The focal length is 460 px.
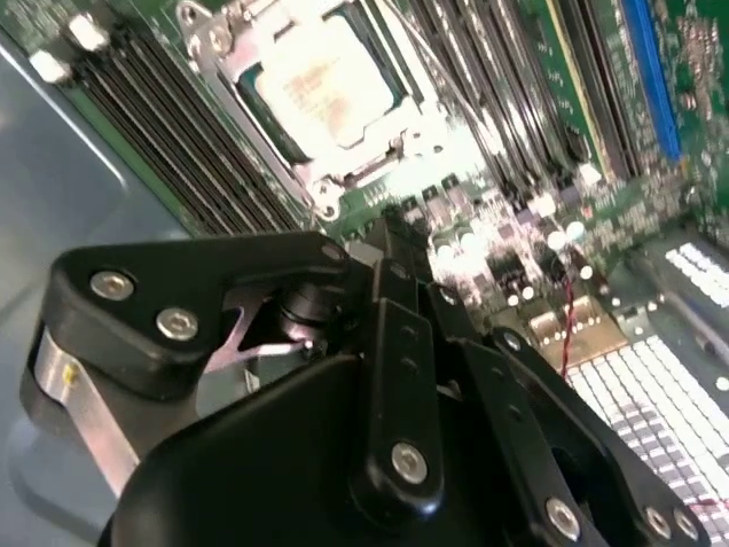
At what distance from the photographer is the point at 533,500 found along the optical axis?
0.065 meters

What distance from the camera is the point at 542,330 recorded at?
23.2cm

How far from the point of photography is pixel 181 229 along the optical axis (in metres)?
0.213

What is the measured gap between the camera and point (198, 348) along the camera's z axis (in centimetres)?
7.1

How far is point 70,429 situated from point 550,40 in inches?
6.73

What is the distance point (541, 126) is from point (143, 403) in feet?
0.584

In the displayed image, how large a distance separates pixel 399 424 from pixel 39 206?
14.8cm

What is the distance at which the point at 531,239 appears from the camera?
22.0 cm

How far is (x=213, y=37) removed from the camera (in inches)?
6.49

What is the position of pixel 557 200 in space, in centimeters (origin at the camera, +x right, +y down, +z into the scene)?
(8.1, -3.1, 19.1)

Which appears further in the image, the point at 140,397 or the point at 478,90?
the point at 478,90

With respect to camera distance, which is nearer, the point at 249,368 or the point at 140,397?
the point at 140,397

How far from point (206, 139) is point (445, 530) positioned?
17.5cm

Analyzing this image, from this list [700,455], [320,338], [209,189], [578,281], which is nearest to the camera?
[320,338]

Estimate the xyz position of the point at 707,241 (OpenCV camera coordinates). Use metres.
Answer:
(0.153, -0.014, 0.202)

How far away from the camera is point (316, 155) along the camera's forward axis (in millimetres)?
188

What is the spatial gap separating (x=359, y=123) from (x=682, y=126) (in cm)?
12.6

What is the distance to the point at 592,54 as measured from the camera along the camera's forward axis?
0.168 meters

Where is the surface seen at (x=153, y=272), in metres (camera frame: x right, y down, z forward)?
(-0.037, 0.000, 0.079)

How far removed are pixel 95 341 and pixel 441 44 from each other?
15.8 centimetres

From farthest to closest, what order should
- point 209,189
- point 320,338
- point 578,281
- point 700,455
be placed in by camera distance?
point 578,281 > point 209,189 > point 700,455 > point 320,338

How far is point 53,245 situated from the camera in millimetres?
148

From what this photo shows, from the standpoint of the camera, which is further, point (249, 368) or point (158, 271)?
point (249, 368)
